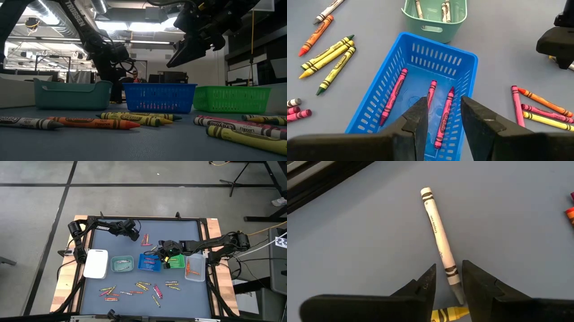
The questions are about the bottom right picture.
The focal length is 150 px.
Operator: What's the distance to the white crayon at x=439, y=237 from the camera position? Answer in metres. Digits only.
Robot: 0.110
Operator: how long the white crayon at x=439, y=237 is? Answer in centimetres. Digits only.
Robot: 9.5
